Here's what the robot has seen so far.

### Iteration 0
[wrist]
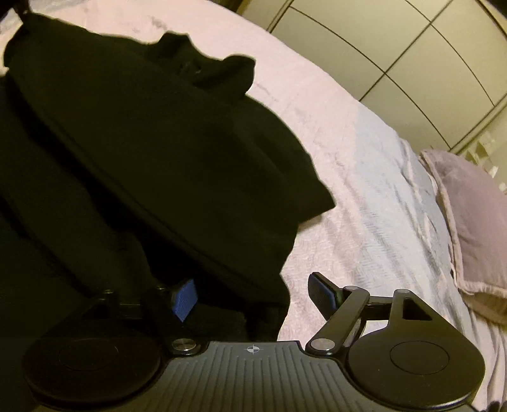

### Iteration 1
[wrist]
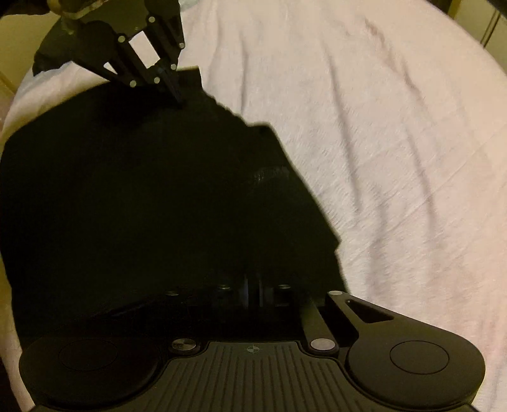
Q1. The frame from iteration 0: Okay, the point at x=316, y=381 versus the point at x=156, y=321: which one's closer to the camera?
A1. the point at x=316, y=381

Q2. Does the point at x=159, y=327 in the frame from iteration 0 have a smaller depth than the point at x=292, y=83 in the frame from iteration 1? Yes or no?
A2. yes


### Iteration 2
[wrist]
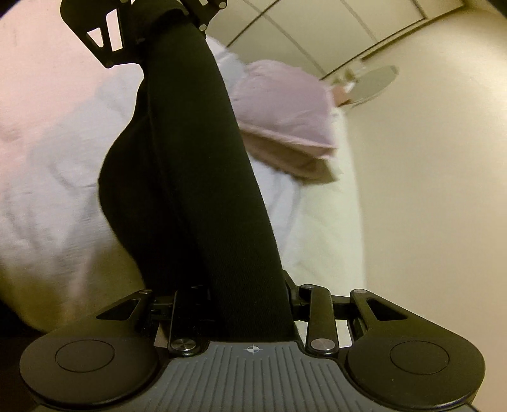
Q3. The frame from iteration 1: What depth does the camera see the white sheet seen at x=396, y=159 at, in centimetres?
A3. 23.1 cm

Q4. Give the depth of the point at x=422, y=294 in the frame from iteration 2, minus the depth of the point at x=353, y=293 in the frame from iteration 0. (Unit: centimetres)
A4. 46.4 cm

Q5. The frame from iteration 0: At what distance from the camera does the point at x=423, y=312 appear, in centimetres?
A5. 6.8 cm

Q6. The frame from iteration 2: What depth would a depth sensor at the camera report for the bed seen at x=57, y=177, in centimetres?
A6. 41.8 cm

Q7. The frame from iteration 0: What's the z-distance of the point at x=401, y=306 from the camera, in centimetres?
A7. 7.4 cm

